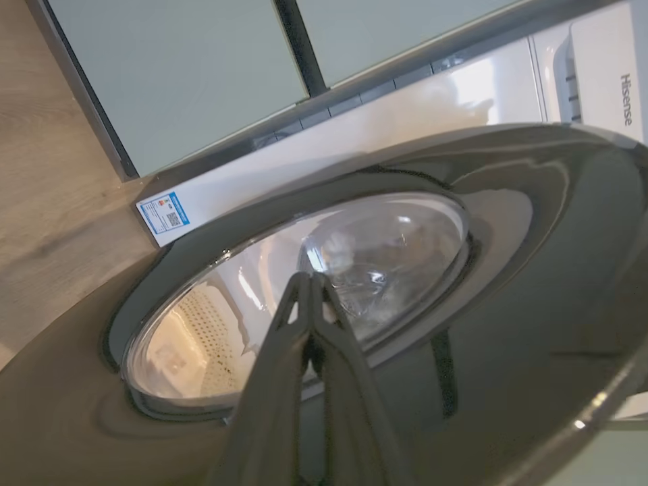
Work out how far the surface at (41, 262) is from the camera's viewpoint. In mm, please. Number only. 518
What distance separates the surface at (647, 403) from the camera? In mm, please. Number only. 482
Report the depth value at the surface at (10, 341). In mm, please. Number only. 462
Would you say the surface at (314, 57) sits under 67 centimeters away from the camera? Yes
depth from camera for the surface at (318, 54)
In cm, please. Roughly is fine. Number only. 41
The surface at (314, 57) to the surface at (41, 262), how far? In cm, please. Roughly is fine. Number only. 54
